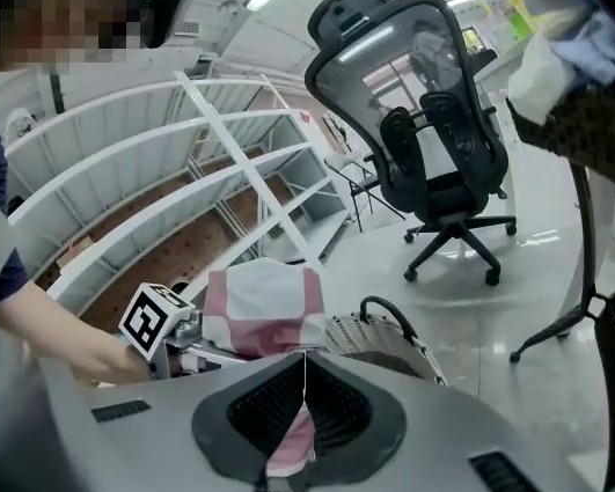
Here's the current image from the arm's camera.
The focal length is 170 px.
[INFO] estimated depth of point 292,234: 4.0 ft.
[INFO] shallower of point 260,243 and point 293,318: Point 293,318.
[INFO] farther object (point 361,184 | point 323,124): Point 323,124.
[INFO] camera-to-point 345,242 distance: 5.4 ft.
[INFO] distance from camera to point 367,227: 5.4 ft.
